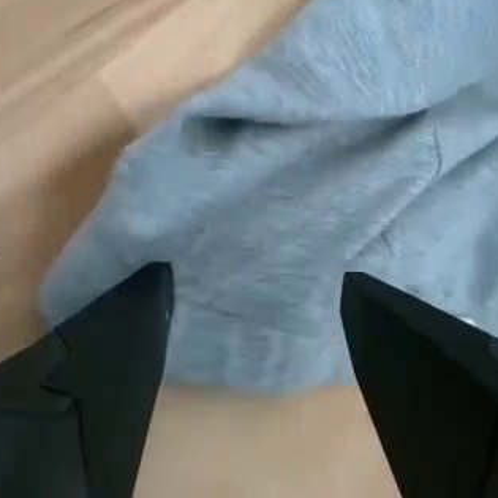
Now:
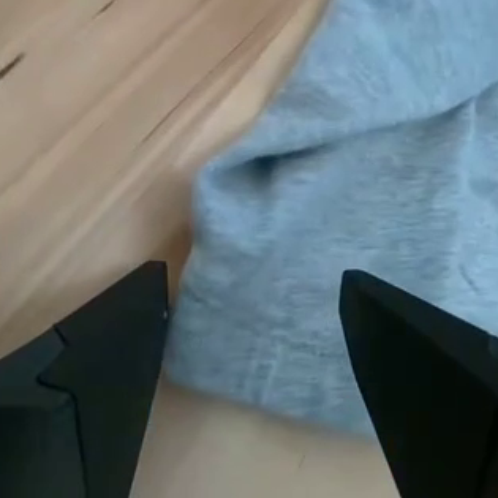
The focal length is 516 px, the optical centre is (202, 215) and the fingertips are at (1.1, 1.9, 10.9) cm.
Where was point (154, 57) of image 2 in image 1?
out of view
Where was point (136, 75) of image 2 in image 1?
out of view
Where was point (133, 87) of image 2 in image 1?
out of view
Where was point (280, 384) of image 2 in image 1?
[188, 346]
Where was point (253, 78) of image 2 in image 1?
[209, 5]
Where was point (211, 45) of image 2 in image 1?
out of view
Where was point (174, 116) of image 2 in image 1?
[105, 17]
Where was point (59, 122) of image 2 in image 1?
out of view
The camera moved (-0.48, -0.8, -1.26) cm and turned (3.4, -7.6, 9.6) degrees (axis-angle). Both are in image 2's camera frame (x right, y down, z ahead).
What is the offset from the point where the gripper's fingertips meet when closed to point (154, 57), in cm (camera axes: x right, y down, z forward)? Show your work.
Same point in image 1: out of view, so can't triangulate
Depth ≈ 12.1 cm
Right of the camera = (x − centre x) × depth / focal length = (154 − 202) × 12.1 / 516 = -1.1 cm
Down from the camera = (y − centre y) × depth / focal length = (57 − 215) × 12.1 / 516 = -3.7 cm
Offset = (right, down, depth) − fingertips = (-1.1, -3.7, 12.1) − (1.1, 1.9, 10.9) = (-2.2, -5.6, 1.2) cm
If I closed now, would that point be between the fingertips? no
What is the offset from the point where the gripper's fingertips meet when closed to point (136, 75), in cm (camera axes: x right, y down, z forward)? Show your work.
Same point in image 1: out of view, so can't triangulate
Depth ≈ 11.8 cm
Right of the camera = (x − centre x) × depth / focal length = (136 − 202) × 11.8 / 516 = -1.5 cm
Down from the camera = (y − centre y) × depth / focal length = (75 − 215) × 11.8 / 516 = -3.2 cm
Offset = (right, down, depth) − fingertips = (-1.5, -3.2, 11.8) − (1.1, 1.9, 10.9) = (-2.6, -5.1, 0.9) cm
If I closed now, would that point be between the fingertips? no
